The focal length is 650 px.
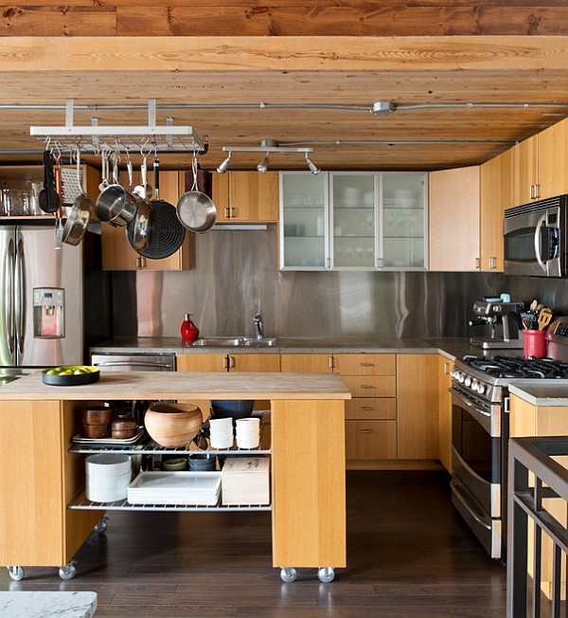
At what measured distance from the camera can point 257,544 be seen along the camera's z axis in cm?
350

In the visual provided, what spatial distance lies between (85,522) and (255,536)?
913 mm

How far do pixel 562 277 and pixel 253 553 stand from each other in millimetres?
2135

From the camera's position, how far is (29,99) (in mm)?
3320

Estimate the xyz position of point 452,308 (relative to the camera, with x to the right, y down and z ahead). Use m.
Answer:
(1.42, 0.00, 5.49)

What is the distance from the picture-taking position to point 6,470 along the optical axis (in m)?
3.05

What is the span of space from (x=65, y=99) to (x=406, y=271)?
10.1 ft

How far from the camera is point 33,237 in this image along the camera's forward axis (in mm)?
4645

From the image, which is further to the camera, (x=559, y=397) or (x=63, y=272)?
(x=63, y=272)

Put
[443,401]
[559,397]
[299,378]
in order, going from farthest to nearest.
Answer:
1. [443,401]
2. [299,378]
3. [559,397]

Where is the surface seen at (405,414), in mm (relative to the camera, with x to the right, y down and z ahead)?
(902, 783, 4832)

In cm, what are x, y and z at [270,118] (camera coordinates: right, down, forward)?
(-8, -106, 364)

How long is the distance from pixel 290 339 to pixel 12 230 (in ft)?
7.42

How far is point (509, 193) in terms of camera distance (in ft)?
13.6

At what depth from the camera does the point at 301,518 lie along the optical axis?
3.05 meters

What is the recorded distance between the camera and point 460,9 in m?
2.98

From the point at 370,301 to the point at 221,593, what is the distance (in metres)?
3.06

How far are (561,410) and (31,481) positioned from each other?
7.98ft

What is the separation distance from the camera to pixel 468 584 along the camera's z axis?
305 cm

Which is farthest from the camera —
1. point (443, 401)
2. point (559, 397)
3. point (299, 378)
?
point (443, 401)

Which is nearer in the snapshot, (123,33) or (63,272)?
(123,33)

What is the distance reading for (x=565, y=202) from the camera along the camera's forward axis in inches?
129

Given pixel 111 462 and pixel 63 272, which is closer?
pixel 111 462
